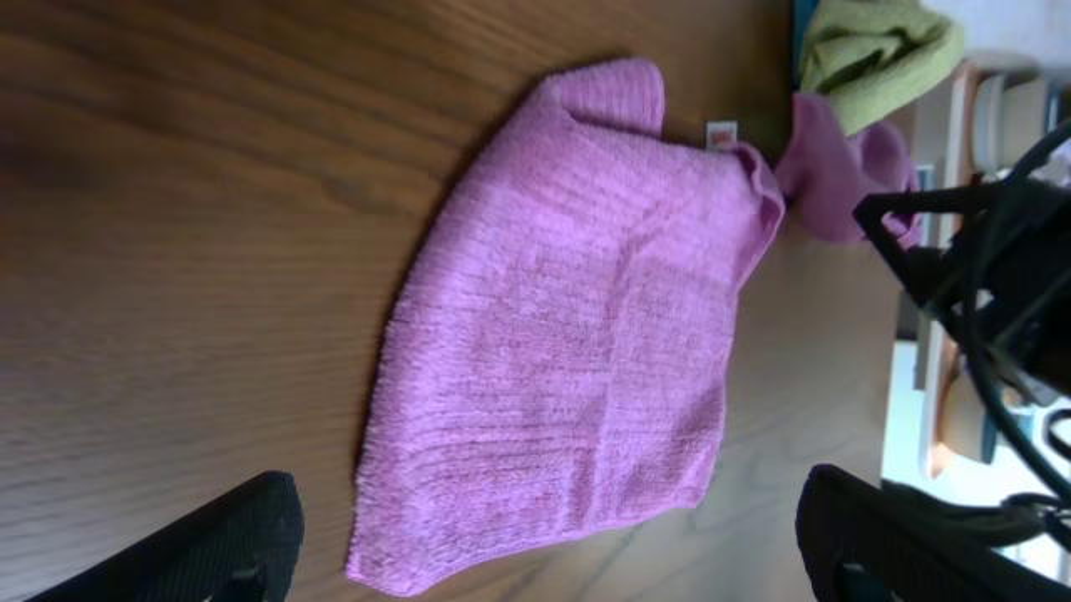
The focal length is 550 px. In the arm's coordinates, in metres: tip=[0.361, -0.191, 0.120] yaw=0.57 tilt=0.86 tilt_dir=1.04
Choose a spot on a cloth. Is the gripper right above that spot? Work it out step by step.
Cloth: pixel (548, 417)
Spot straight below the gripper: (264, 370)
Error right in the image: about 0.136 m
Error up in the image: about -0.046 m
Image right, in the arm's axes = (cos(yaw), sin(yaw)) = (cos(0.57), sin(0.57)) = (0.842, 0.540)
Image up, in the arm's axes = (-sin(yaw), cos(yaw)) = (-0.540, 0.842)
Move = error right * image right + error up * image up = 0.136 * (0.842, 0.540) + (-0.046) * (-0.540, 0.842) = (0.139, 0.035) m
Target = tip + move = (0.361, -0.191) + (0.139, 0.035) = (0.500, -0.156) m
Length of the move = sqrt(0.139^2 + 0.035^2) = 0.143 m
Lined up (within 0.02 m)? 0.143 >= 0.02, so no
